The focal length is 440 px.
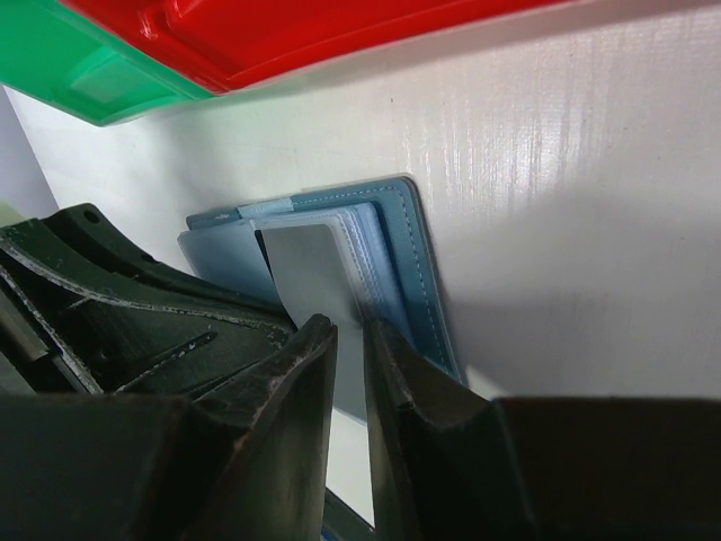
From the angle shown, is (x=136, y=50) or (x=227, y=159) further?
(x=227, y=159)

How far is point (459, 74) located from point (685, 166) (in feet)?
0.166

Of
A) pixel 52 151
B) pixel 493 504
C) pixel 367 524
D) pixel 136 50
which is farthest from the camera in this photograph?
pixel 52 151

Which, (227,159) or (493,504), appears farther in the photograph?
(227,159)

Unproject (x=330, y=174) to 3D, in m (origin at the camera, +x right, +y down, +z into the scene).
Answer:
(-0.009, -0.031, 0.150)

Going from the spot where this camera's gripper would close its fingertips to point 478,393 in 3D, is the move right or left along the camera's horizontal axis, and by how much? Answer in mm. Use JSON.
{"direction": "right", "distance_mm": 41}

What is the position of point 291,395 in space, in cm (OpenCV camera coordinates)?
(-1.2, 2.2, 7.7)

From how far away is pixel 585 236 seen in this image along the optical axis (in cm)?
9.7

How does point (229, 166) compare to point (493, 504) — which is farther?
point (229, 166)

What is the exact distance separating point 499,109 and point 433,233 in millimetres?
40

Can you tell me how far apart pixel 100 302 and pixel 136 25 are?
0.121 metres

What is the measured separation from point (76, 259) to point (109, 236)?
0.030 metres

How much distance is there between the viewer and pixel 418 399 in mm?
74

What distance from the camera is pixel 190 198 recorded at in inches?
9.53

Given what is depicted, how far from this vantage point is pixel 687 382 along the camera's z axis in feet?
0.309

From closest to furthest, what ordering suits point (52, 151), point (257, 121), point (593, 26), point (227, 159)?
point (593, 26)
point (257, 121)
point (227, 159)
point (52, 151)

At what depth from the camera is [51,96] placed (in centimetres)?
18.2

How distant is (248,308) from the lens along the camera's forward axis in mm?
195

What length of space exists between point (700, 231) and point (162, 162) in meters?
0.249

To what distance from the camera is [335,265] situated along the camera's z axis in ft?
0.506

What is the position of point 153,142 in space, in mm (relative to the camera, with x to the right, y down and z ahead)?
(-115, -70, 248)

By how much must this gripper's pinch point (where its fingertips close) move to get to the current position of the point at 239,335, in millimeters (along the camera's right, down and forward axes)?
(-49, 11, 42)

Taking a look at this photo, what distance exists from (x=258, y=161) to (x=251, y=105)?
0.072 ft

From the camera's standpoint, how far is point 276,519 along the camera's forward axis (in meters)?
0.060

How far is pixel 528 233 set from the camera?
0.350 ft

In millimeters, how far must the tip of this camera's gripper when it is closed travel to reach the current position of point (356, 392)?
47

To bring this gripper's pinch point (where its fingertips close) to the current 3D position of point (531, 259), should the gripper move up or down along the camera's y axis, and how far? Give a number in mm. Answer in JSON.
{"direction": "up", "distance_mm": 20}
